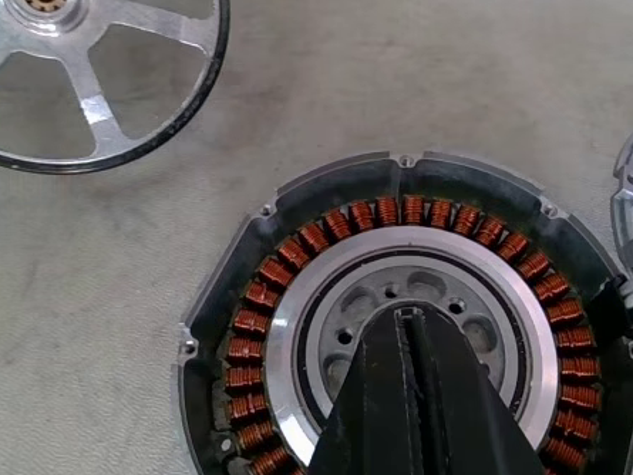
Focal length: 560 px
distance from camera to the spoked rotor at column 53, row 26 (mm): 133
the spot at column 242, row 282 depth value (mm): 132
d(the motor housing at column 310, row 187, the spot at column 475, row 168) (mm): 39
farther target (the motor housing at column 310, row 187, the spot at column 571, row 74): spot at column 571, row 74
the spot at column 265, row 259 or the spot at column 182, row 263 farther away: spot at column 182, row 263
